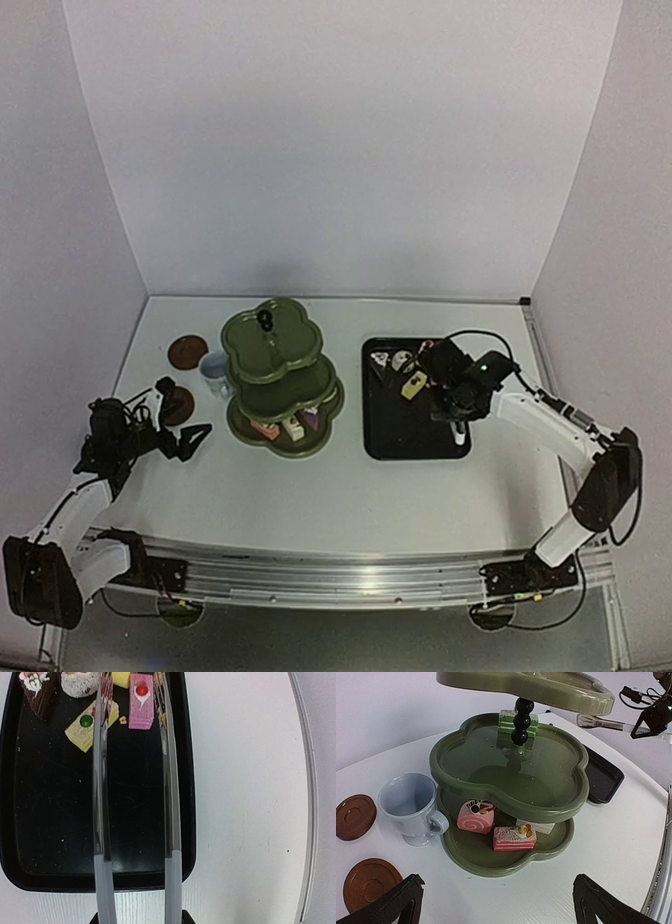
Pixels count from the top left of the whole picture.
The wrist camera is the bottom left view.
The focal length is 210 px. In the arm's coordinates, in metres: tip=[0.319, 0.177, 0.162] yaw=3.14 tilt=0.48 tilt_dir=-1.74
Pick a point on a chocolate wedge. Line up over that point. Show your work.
Chocolate wedge: at (37, 690)
Spot straight below the gripper: (131, 857)
Gap right in the image ≈ -0.118 m
Gap up in the image ≈ 0.210 m
Image right, in the arm's axes = (cos(yaw), sin(yaw)) = (cos(3.14), sin(3.14)) = (-1.000, 0.002)
Image up, in the arm's axes = (-sin(yaw), cos(yaw)) = (-0.002, -1.000)
Move = gap right · image right + gap up · image up = -0.118 · (-1.000, 0.002) + 0.210 · (-0.002, -1.000) = (0.118, -0.210) m
Target = tip + move = (0.319, 0.177) + (0.118, -0.210) = (0.437, -0.033) m
Length of the move = √(0.118² + (-0.210)²) = 0.241 m
Lined up already (within 0.02 m)? 0.241 ≥ 0.02, so no
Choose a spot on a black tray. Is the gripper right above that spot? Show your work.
Black tray: at (43, 868)
Spot straight below the gripper: (131, 857)
Gap right in the image ≈ -0.115 m
Gap up in the image ≈ -0.015 m
Image right, in the arm's axes = (cos(yaw), sin(yaw)) = (cos(3.14), sin(3.14)) = (-1.000, 0.002)
Image up, in the arm's axes = (-sin(yaw), cos(yaw)) = (-0.002, -1.000)
Move = gap right · image right + gap up · image up = -0.115 · (-1.000, 0.002) + (-0.015) · (-0.002, -1.000) = (0.115, 0.015) m
Target = tip + move = (0.319, 0.177) + (0.115, 0.015) = (0.434, 0.192) m
Length of the move = √(0.115² + 0.015²) = 0.116 m
Lined up (within 0.02 m)? 0.116 ≥ 0.02, so no
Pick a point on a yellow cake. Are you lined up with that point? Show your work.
Yellow cake: at (87, 727)
Spot straight below the gripper: (131, 857)
Gap right in the image ≈ -0.047 m
Gap up in the image ≈ 0.149 m
Image right, in the arm's axes = (cos(yaw), sin(yaw)) = (cos(3.14), sin(3.14)) = (-1.000, 0.002)
Image up, in the arm's axes = (-sin(yaw), cos(yaw)) = (-0.002, -1.000)
Move = gap right · image right + gap up · image up = -0.047 · (-1.000, 0.002) + 0.149 · (-0.002, -1.000) = (0.047, -0.149) m
Target = tip + move = (0.319, 0.177) + (0.047, -0.149) = (0.366, 0.028) m
Length of the move = √(0.047² + (-0.149)²) = 0.156 m
Lined up (within 0.02 m)? 0.156 ≥ 0.02, so no
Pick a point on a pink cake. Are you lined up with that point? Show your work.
Pink cake: at (140, 693)
Spot straight below the gripper: (131, 857)
Gap right in the image ≈ 0.012 m
Gap up in the image ≈ 0.193 m
Image right, in the arm's axes = (cos(yaw), sin(yaw)) = (cos(3.14), sin(3.14)) = (-1.000, 0.002)
Image up, in the arm's axes = (-sin(yaw), cos(yaw)) = (-0.002, -1.000)
Move = gap right · image right + gap up · image up = 0.012 · (-1.000, 0.002) + 0.193 · (-0.002, -1.000) = (-0.012, -0.193) m
Target = tip + move = (0.319, 0.177) + (-0.012, -0.193) = (0.307, -0.016) m
Length of the move = √((-0.012)² + (-0.193)²) = 0.193 m
Lined up (within 0.02 m)? 0.193 ≥ 0.02, so no
